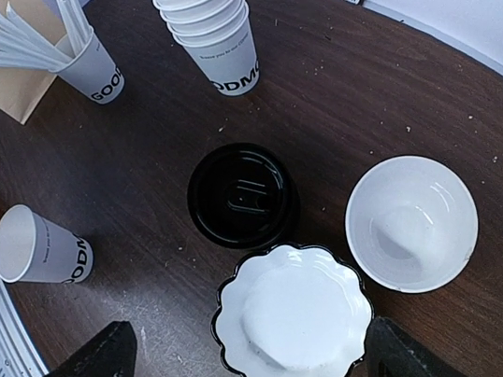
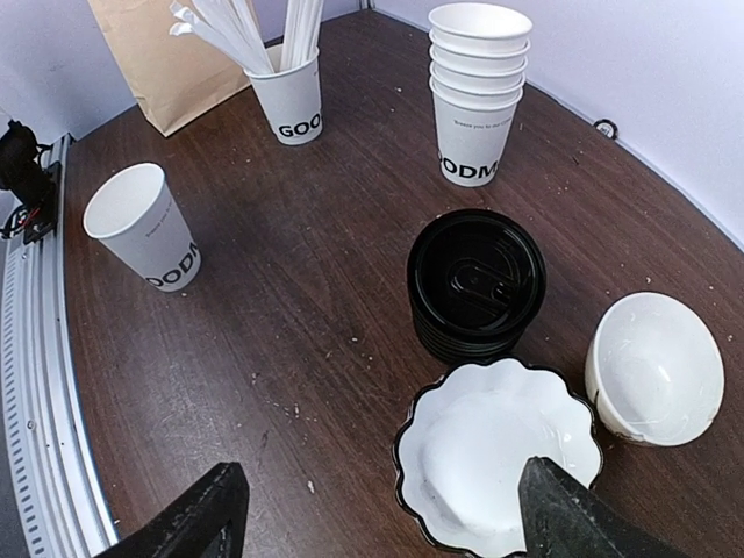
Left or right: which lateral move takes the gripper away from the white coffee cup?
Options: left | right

right

